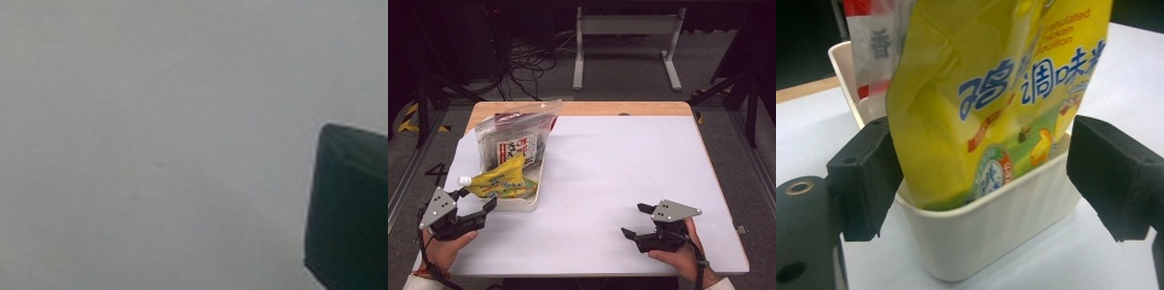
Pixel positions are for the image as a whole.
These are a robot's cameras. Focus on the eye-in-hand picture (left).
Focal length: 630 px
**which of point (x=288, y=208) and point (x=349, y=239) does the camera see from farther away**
point (x=288, y=208)

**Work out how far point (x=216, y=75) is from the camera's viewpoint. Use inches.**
roughly 7.8 in

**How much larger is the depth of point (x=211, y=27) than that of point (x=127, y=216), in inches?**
roughly 2.0 in

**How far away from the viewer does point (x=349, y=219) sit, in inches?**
roughly 3.8 in

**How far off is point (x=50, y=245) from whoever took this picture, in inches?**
roughly 6.0 in

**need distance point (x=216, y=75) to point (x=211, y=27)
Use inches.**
roughly 0.9 in

